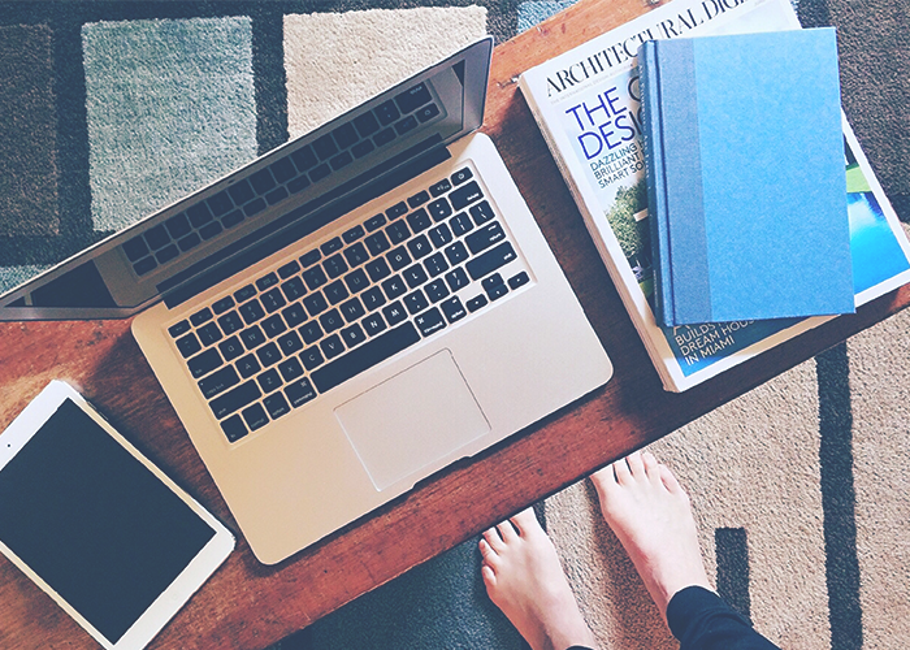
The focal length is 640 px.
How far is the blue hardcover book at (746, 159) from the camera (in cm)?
57.9
